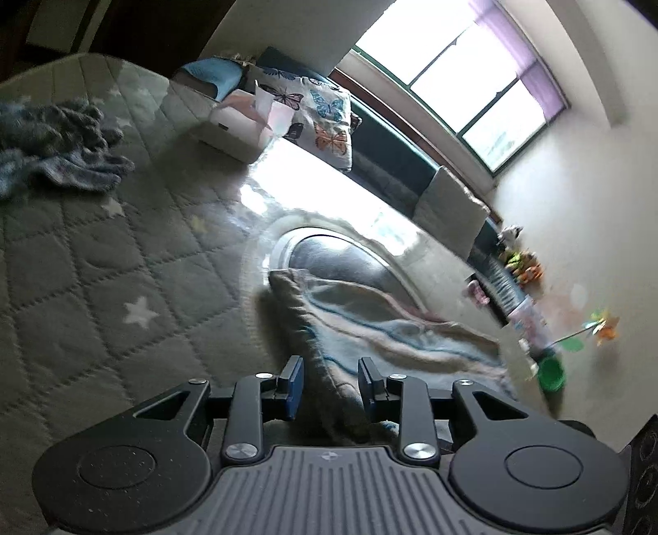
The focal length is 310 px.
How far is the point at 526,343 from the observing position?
1.766 meters

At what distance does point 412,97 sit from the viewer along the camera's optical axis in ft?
7.261

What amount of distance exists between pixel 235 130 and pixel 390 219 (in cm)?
36.1

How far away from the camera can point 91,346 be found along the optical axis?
0.138 metres

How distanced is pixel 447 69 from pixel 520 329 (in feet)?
7.603

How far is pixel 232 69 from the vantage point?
3.635ft

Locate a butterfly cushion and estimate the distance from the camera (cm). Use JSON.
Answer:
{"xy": [321, 119], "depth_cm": 139.7}

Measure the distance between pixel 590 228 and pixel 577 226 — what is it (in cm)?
13.3

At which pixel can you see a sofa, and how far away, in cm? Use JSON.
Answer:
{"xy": [391, 161], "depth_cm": 189.2}

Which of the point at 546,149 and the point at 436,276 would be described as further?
the point at 546,149

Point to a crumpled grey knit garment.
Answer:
[58,144]

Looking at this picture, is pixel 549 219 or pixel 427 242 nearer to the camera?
pixel 427 242

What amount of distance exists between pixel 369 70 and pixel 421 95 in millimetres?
590

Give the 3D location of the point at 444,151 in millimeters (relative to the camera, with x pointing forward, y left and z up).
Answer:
(2580, -1098, 1322)

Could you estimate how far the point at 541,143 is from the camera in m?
2.405

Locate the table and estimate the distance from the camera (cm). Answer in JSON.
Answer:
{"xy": [82, 264], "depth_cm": 15.9}

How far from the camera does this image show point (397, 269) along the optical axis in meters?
0.467

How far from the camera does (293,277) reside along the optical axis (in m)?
0.271

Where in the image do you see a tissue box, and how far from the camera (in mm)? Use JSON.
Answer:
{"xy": [243, 128], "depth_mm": 333}

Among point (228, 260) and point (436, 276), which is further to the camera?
point (436, 276)

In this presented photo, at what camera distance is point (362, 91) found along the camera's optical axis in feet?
6.238

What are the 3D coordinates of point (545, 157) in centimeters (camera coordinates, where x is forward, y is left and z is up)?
(233.3, -219.9, 134.8)

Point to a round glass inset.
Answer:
(341, 259)
